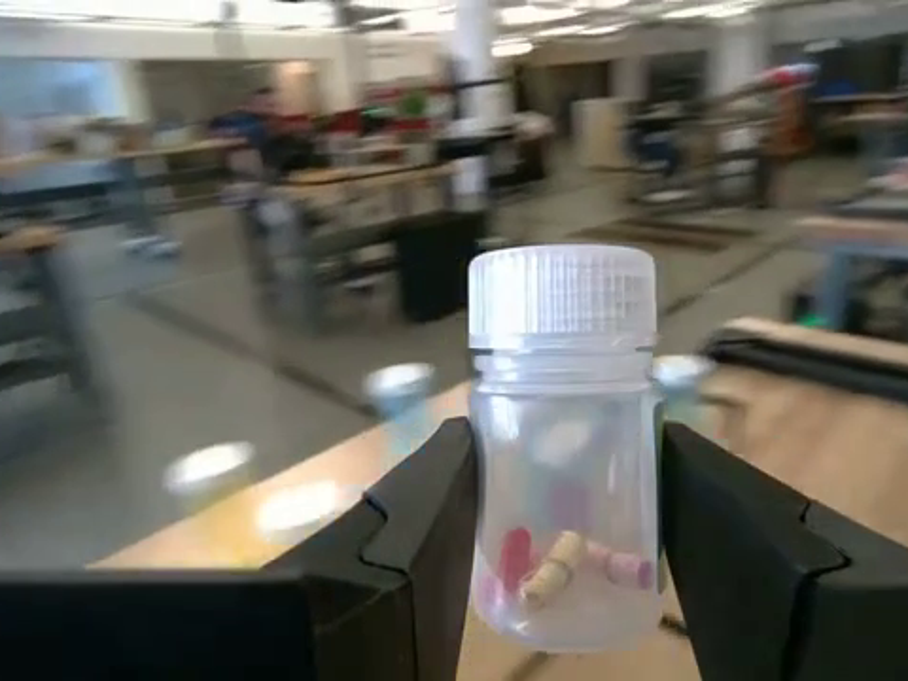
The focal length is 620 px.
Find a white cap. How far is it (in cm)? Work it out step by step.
Pixel: (560, 296)
Edges: (470, 296), (655, 296)
Span in pixels = 655 - 470 = 185 px
Real span ≈ 3.1 cm
Distance from the camera = focal length · real span / span in pixels = 620 · 3.1 / 185 = 10.4 cm
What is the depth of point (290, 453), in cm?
238.1
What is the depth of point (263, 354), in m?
3.35
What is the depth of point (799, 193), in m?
5.48
